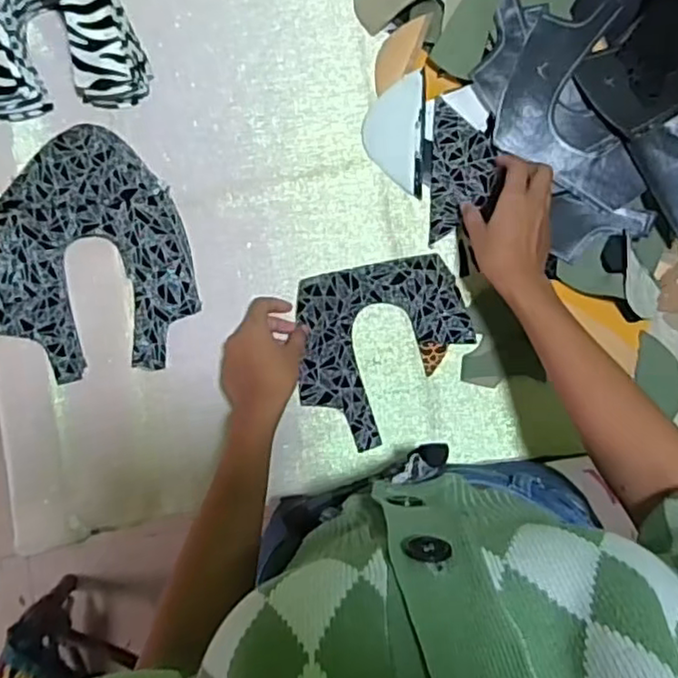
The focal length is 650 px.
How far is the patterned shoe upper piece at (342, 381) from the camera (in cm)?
67.7
